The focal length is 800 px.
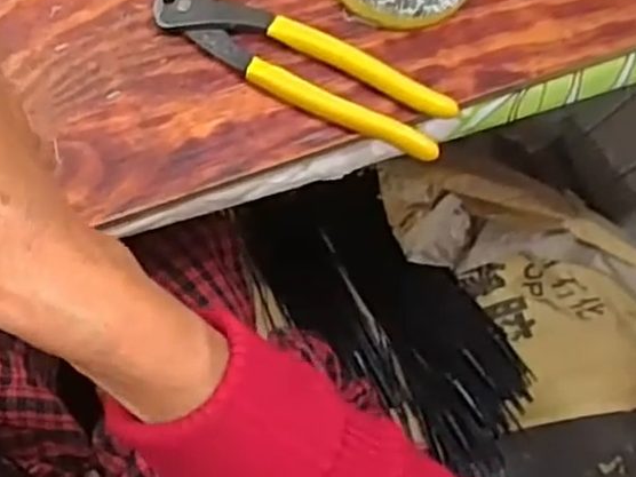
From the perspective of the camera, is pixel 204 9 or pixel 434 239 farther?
pixel 434 239

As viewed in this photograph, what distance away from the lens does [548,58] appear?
18.60 inches

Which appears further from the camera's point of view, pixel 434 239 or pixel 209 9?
pixel 434 239

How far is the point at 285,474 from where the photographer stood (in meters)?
0.251

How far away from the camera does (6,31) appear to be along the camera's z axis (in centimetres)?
41.8

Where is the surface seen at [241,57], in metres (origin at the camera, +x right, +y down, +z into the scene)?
(-0.043, -0.097, 0.435)

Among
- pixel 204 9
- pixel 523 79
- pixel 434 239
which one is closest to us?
pixel 204 9

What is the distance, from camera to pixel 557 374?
1.221 m

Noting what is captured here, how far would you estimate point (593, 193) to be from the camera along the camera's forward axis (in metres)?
1.321

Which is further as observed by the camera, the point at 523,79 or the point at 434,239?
the point at 434,239

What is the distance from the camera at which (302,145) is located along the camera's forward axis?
43.5 centimetres

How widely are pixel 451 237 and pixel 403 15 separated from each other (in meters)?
0.756

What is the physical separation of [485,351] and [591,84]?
71.2cm

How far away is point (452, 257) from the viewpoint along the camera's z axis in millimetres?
1216

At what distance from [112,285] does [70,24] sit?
0.252 meters

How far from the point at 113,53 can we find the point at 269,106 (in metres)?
0.090

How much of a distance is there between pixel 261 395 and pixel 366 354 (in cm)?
95.5

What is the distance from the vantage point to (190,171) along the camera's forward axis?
1.364 feet

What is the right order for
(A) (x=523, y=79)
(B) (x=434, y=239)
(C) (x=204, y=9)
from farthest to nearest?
(B) (x=434, y=239) → (A) (x=523, y=79) → (C) (x=204, y=9)

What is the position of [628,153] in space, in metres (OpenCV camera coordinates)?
(0.422, -0.118, 1.246)

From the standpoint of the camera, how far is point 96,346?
0.220 meters

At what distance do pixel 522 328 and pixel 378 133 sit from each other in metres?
0.871

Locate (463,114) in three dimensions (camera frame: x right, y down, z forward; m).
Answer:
(0.078, -0.069, 0.481)
